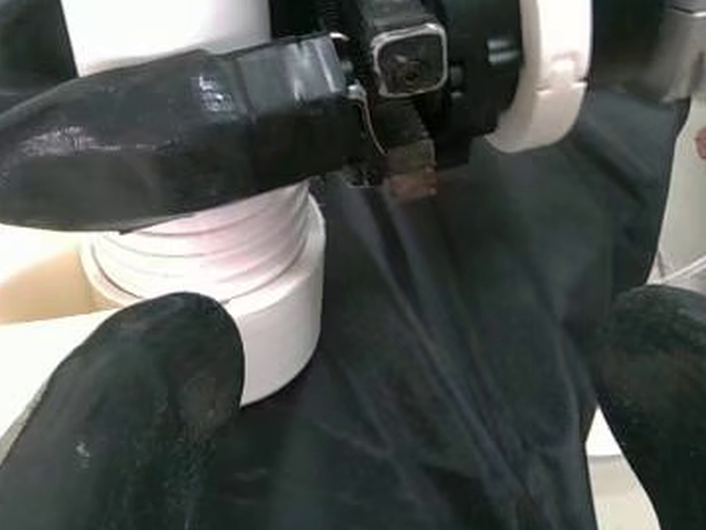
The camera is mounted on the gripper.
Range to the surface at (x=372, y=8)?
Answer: I'd say 126 mm.
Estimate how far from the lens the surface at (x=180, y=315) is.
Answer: The camera is 91 mm from the surface at (x=180, y=315).
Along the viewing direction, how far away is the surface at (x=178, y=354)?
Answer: The camera is 85 mm from the surface at (x=178, y=354).
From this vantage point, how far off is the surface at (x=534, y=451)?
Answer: Roughly 168 mm.
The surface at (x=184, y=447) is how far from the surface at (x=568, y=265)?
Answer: Around 149 mm.
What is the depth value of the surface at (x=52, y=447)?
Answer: Estimated at 64 mm.
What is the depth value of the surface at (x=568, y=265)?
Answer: The camera is 210 mm from the surface at (x=568, y=265).
